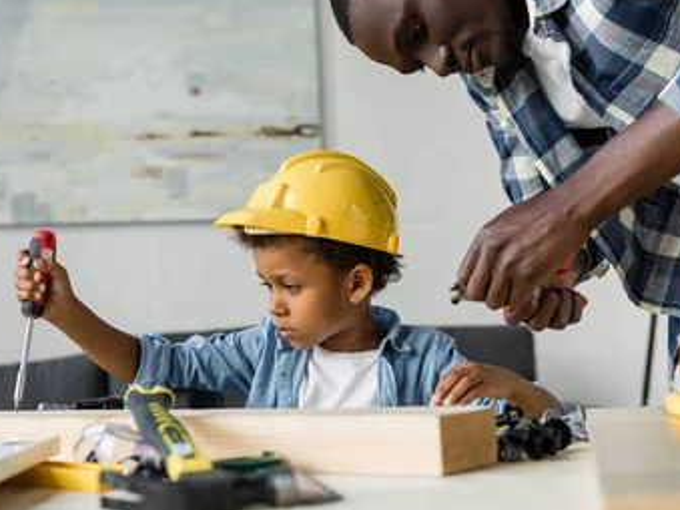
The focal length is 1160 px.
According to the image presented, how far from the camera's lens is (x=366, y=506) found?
62cm

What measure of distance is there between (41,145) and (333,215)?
180cm

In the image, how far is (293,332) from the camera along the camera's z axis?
1733 millimetres

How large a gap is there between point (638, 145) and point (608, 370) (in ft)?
8.93

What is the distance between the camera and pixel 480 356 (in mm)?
2937

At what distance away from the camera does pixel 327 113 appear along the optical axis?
3.52m

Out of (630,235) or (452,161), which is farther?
(452,161)

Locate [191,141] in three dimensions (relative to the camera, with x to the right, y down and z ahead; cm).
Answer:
(-43, -33, 338)

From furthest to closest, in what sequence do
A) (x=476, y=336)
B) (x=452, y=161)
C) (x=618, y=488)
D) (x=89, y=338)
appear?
(x=452, y=161), (x=476, y=336), (x=89, y=338), (x=618, y=488)

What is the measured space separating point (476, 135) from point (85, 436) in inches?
112

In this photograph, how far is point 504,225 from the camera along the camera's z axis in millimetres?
1009

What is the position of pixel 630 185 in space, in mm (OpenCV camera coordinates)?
(237, -56, 952)

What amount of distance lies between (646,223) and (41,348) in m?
2.20

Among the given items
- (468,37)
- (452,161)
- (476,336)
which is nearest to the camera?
(468,37)

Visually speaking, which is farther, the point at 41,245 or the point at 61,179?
the point at 61,179

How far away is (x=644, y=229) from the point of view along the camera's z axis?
1450mm

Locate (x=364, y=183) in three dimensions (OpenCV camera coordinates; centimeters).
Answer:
(4, -11, 177)

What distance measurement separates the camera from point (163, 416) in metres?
0.76

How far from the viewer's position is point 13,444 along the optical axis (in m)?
0.75

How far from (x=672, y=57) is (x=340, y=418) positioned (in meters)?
0.68

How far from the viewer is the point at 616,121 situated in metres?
1.32

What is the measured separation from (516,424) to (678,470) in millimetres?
353

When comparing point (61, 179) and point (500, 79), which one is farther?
point (61, 179)
